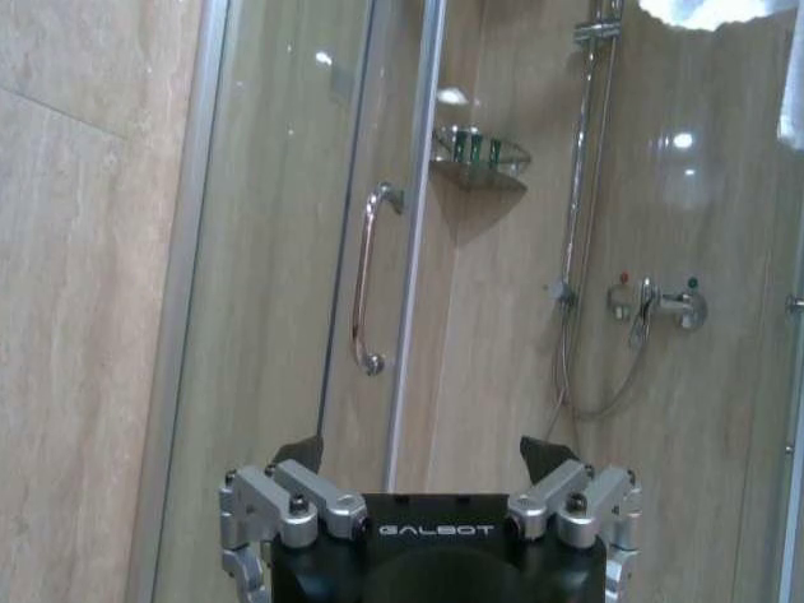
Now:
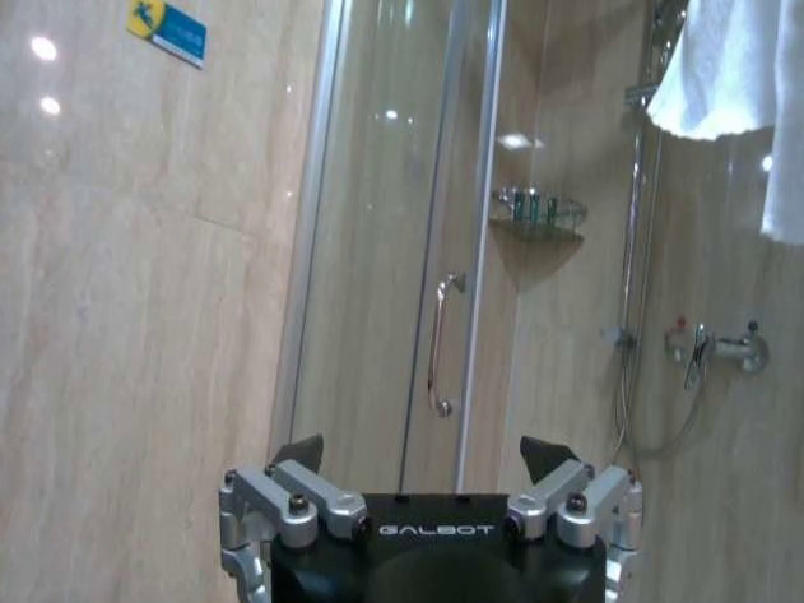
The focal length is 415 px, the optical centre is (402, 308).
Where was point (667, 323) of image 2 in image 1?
[609, 278]
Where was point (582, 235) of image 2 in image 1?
[526, 184]
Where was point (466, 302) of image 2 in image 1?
[405, 225]
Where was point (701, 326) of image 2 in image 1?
[646, 283]
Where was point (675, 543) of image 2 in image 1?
hidden
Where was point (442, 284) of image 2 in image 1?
[372, 199]
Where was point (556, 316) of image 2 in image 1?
[495, 271]
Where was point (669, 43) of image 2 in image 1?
out of view
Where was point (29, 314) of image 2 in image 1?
out of view
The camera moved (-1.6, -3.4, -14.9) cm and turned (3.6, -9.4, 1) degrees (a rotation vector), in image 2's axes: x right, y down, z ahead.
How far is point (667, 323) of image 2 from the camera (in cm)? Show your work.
Match in image 1: (609, 278)
Lens distortion: small
Corrected for the turn = (609, 278) rotated by (-3.6, 9.4, -1) degrees = (701, 298)
Shift in x = 701 − 667 = 34 px
Pixels from centre = 701 − 402 = 299 px
Depth = (focal length × move right − pixels from centre × move ahead) / shift = (415 × (-1.6) − 299 × (-14.9)) / 34 = (-664 − (-4455.1)) / 34 = 3791.1 / 34 = 111.5 cm
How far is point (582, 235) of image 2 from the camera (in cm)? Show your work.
Match in image 1: (526, 184)
Lens distortion: small, but non-square pixels can throw off triangulation
Depth ≈ 130.8 cm
